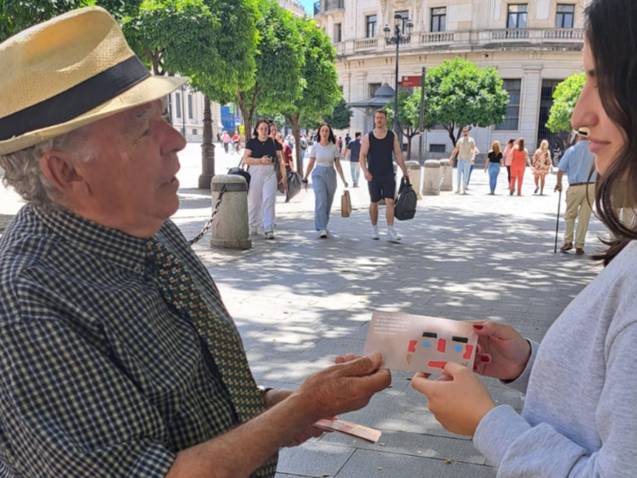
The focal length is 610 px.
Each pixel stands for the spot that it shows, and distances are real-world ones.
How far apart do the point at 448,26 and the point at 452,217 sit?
35631 millimetres

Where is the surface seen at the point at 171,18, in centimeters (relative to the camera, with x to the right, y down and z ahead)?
(-298, -450, 1257)

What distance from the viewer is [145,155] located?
1.51 meters

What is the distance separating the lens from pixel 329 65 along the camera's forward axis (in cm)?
2229

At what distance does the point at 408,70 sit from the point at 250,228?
3913 centimetres

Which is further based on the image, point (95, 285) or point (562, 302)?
point (562, 302)

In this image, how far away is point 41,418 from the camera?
1198mm

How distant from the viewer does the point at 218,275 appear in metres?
7.37

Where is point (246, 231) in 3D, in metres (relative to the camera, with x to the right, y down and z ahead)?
(-1.04, -0.11, 8.94)

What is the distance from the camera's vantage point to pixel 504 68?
1703 inches

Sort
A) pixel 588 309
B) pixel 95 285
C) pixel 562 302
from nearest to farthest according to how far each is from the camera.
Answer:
pixel 588 309
pixel 95 285
pixel 562 302

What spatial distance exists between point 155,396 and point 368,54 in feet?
161

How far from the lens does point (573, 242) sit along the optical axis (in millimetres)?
9998

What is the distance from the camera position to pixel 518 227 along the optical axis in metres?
11.9

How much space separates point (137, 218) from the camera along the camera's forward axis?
153 centimetres

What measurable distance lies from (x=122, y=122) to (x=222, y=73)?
42.0ft

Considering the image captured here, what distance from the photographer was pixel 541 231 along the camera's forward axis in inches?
449

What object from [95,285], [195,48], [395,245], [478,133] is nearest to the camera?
[95,285]

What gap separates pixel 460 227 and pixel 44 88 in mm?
10899

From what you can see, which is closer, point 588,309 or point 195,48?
point 588,309

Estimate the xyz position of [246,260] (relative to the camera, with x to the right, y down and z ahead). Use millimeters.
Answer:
(-966, 289, 8276)

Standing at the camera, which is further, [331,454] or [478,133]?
[478,133]

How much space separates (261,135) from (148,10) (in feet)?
14.7
